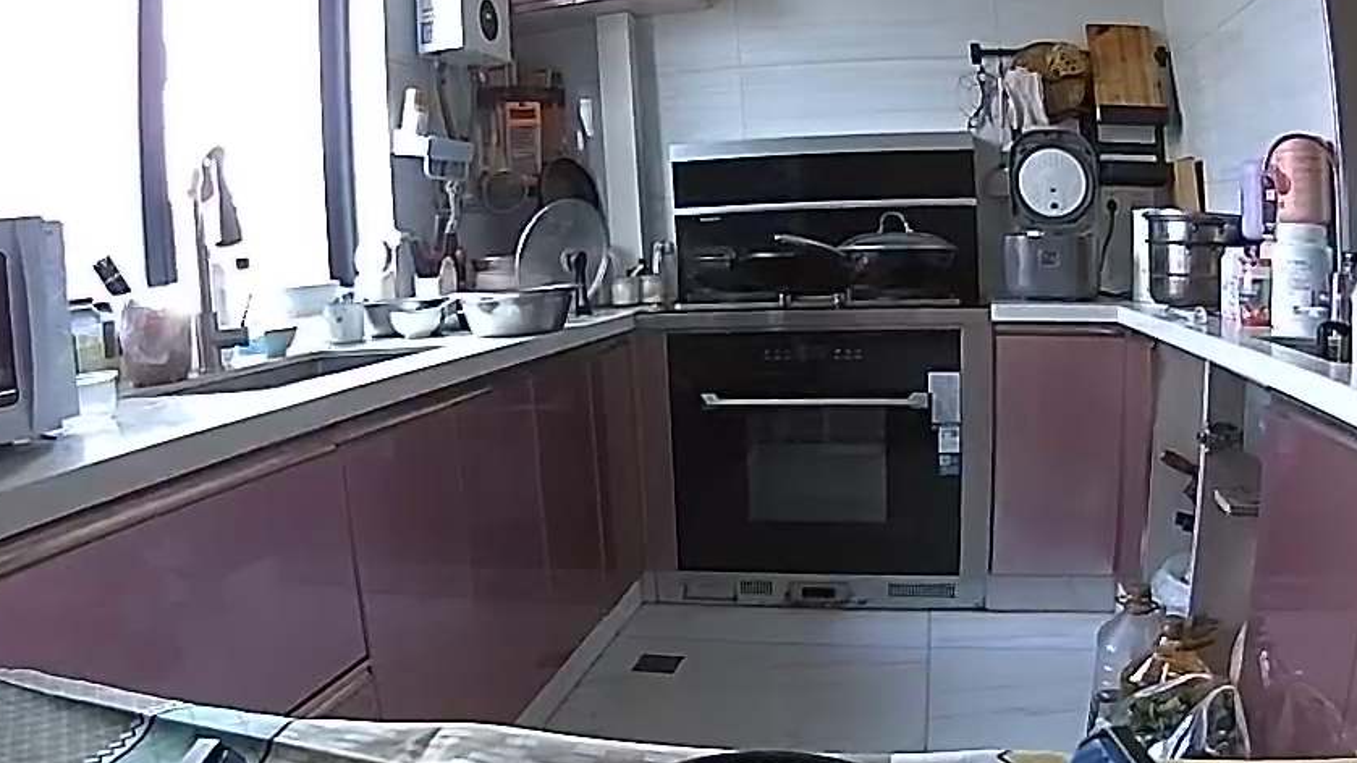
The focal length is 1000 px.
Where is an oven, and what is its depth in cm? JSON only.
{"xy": [824, 437], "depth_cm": 251.0}
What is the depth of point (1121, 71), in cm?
251.6
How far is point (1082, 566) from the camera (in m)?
2.405
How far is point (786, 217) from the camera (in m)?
2.747
